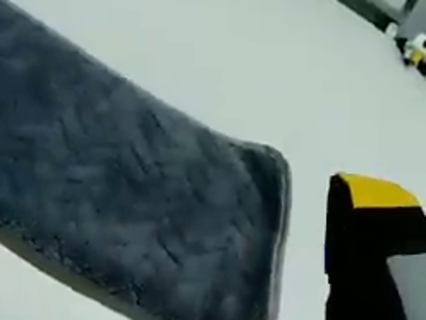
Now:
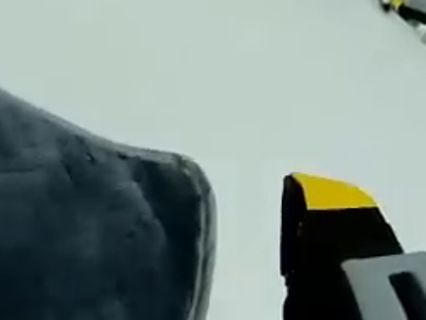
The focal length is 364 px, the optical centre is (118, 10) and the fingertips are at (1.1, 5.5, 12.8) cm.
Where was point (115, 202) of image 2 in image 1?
[230, 171]
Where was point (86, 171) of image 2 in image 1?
[212, 151]
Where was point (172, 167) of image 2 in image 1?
[263, 153]
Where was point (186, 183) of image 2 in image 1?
[272, 163]
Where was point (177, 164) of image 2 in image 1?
[266, 151]
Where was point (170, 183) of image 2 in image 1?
[263, 163]
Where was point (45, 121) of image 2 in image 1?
[183, 118]
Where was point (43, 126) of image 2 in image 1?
[183, 121]
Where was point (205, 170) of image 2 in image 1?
[284, 155]
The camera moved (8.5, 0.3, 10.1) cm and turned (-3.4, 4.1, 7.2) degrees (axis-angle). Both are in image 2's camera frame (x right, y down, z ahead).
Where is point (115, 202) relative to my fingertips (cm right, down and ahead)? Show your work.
Same point in image 1: (230, 171)
Lens distortion: too large to triangulate
Depth by eye ≈ 16.6 cm
Right of the camera ≈ -0.1 cm
Down from the camera ≈ 9.7 cm
Offset = (right, down, depth) - fingertips = (-0.1, 9.7, 16.6) - (1.1, 5.5, 12.8) = (-1.2, 4.2, 3.8) cm
Would closing now pinch that exact spot? no
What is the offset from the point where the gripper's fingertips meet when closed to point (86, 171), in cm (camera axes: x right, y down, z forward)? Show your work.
Same point in image 1: (212, 151)
Lens distortion: too large to triangulate
Depth by eye ≈ 17.9 cm
Right of the camera ≈ -1.7 cm
Down from the camera ≈ 8.5 cm
Offset = (right, down, depth) - fingertips = (-1.7, 8.5, 17.9) - (1.1, 5.5, 12.8) = (-2.8, 3.0, 5.1) cm
Would closing now pinch that exact spot? no
